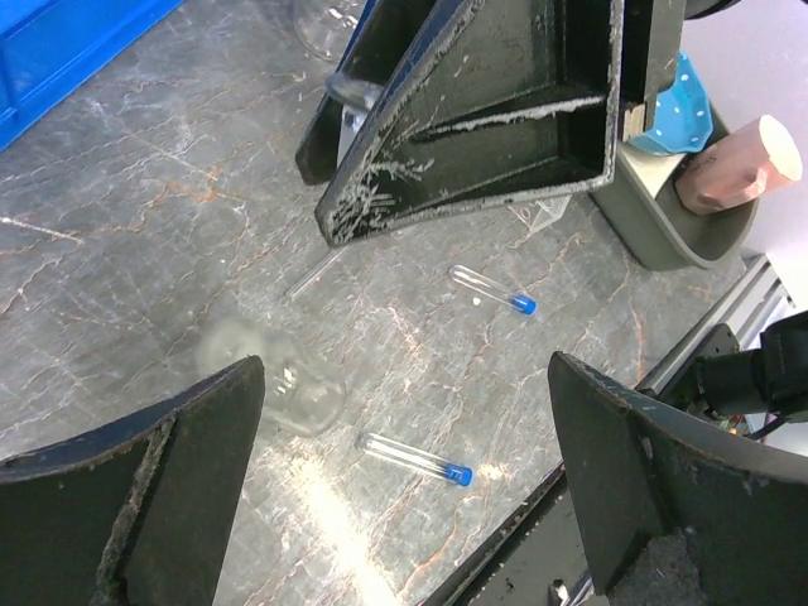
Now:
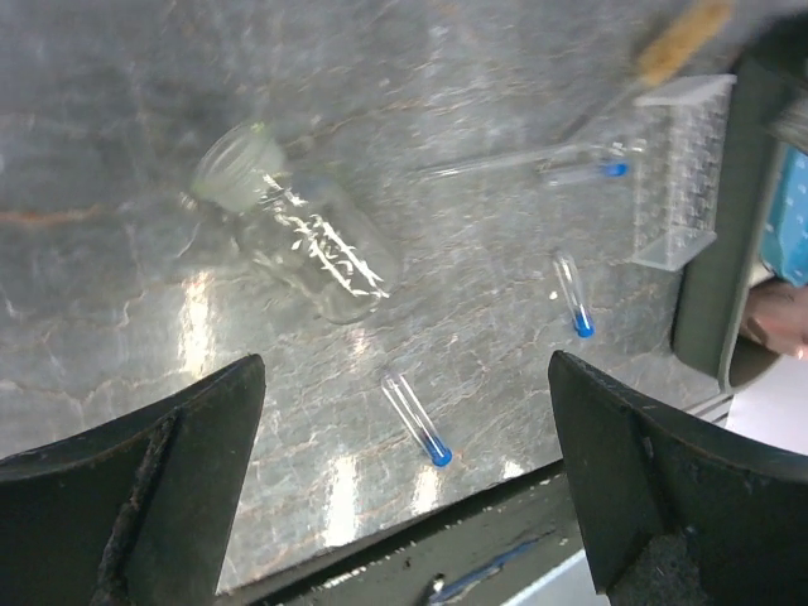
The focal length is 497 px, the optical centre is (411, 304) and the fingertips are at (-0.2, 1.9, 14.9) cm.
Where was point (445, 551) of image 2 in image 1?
[540, 558]
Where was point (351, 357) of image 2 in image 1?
[326, 444]
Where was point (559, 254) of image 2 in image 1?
[452, 271]
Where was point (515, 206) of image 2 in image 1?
[386, 265]
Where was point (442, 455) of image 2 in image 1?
[462, 475]
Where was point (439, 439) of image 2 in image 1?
[456, 465]
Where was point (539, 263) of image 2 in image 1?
[442, 287]
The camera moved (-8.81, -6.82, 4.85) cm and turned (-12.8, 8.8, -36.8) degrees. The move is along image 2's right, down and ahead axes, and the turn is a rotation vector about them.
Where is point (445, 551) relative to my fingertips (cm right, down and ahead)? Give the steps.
In image 1: (540, 558)
Lens distortion: small
With the camera's turn undone = (540, 558) rotated by (12.8, -8.8, 36.8) degrees = (331, 437)
Shift in x = 331 − 445 = -114 px
Pixels from centre = 331 − 411 = -80 px
Depth = (focal length × move right − pixels from centre × move ahead) / shift = (497 × (-8.81) − (-80) × 4.85) / (-114) = (-4378.57 − (-388)) / (-114) = -3990.57 / (-114) = 35.0 cm
Right of the camera = (x − centre x) × depth / focal length = (445 − 411) × 35.0 / 497 = 2.4 cm
Down from the camera = (y − centre y) × depth / focal length = (551 − 304) × 35.0 / 497 = 17.4 cm
From the fingertips = (right, down, depth) − fingertips = (2.4, 17.4, 35.0) − (-0.2, 1.9, 14.9) = (2.6, 15.5, 20.1) cm
Would closing now pinch that exact spot? no
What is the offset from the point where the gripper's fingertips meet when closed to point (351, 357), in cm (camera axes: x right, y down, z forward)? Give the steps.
In image 1: (326, 444)
Lens distortion: small
With the camera's turn undone = (326, 444) rotated by (12.8, -8.8, 36.8) degrees = (217, 236)
Shift in x = 217 − 351 = -134 px
Pixels from centre = 217 − 411 = -194 px
Depth = (focal length × move right − pixels from centre × move ahead) / shift = (497 × (-8.81) − (-194) × 4.85) / (-134) = (-4378.57 − (-940.9)) / (-134) = -3437.67 / (-134) = 25.7 cm
Right of the camera = (x − centre x) × depth / focal length = (351 − 411) × 25.7 / 497 = -3.1 cm
Down from the camera = (y − centre y) × depth / focal length = (357 − 304) × 25.7 / 497 = 2.7 cm
From the fingertips = (right, down, depth) − fingertips = (-3.1, 2.7, 25.7) − (-0.2, 1.9, 14.9) = (-2.9, 0.8, 10.8) cm
Would closing now pinch that exact spot? no
